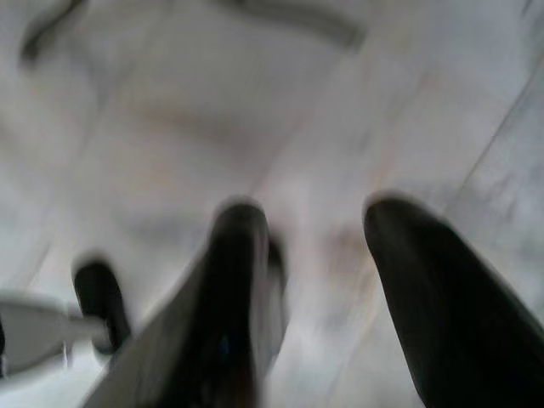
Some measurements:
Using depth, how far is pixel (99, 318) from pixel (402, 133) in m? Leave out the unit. 0.631
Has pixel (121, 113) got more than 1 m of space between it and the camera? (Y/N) N.
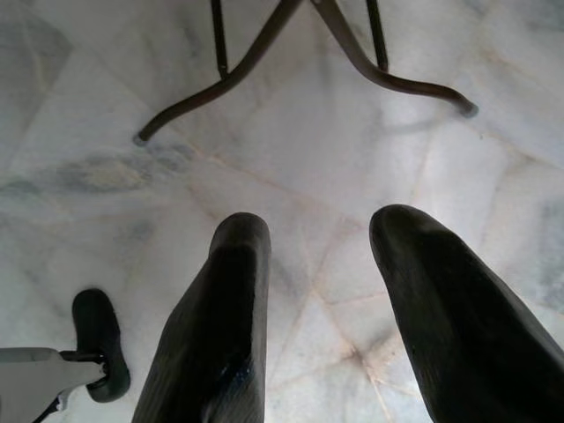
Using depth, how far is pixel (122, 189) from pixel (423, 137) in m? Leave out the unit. 0.579
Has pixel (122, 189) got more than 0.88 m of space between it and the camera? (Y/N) N.
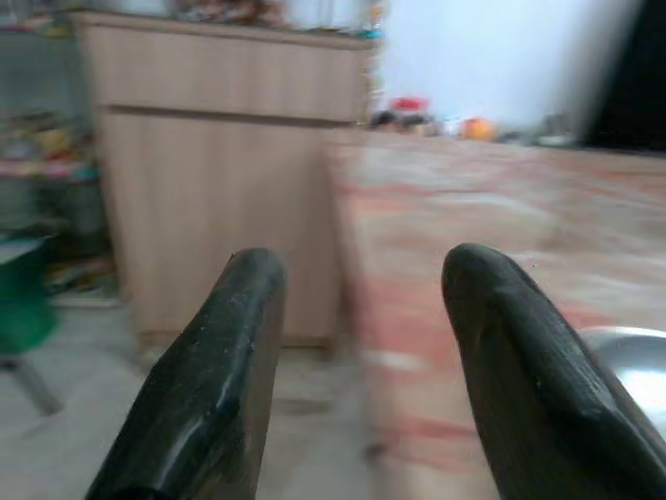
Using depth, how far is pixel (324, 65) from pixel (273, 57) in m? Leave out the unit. 0.109
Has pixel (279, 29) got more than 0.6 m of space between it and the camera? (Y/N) Y.
